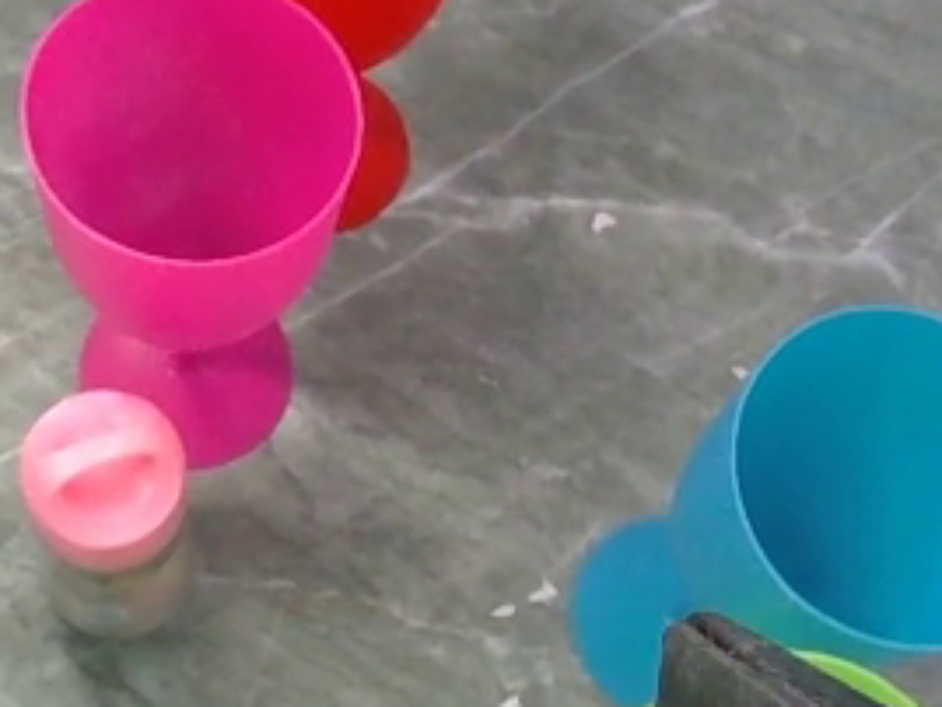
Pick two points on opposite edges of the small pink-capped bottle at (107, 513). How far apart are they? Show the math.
True span ≈ 3.7 cm
Edge pixels: (31, 519), (182, 509)
Span in the image = √((182 - 31)² + (519 - 509)²) = 151 px
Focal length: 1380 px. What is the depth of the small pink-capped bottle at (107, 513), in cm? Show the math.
Depth = focal length × true span / span in the image = 1380 × 3.7 / 151 = 33.8 cm
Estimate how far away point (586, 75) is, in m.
0.54
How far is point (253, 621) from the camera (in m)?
0.46
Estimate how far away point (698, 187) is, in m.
0.53
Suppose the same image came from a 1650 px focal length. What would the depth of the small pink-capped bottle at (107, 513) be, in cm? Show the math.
Depth = focal length × true span / span in the image = 1650 × 3.7 / 151 = 40.4 cm
